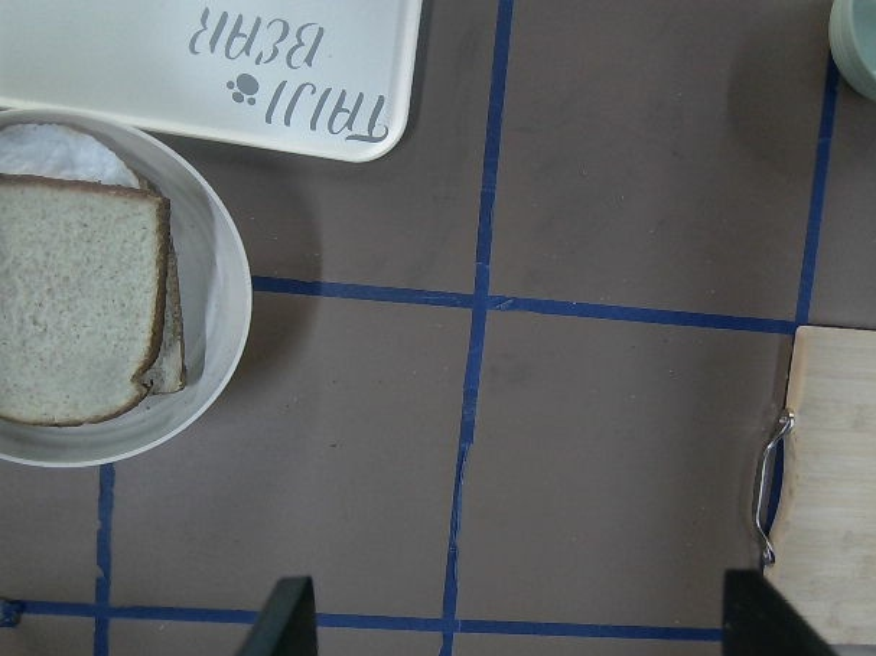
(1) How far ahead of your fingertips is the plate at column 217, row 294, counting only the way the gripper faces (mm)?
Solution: About 281 mm along the axis.
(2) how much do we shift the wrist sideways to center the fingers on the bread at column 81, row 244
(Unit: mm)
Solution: That's 235 mm left.
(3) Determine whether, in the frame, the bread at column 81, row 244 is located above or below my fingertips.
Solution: The bread at column 81, row 244 appears above the fingertips in the frame.
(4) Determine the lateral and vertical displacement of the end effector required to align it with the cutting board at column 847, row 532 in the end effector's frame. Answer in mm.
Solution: The in-plane displacement from the gripper axis to the cutting board at column 847, row 532 amounts to 273 mm right and 119 mm down.
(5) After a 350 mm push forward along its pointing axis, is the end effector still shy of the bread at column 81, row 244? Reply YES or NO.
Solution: NO
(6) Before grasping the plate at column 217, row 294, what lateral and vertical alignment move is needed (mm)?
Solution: Shift 173 mm left and 60 mm up.
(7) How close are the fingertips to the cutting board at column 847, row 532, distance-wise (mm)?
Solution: The fingertips are 443 mm from the cutting board at column 847, row 532.
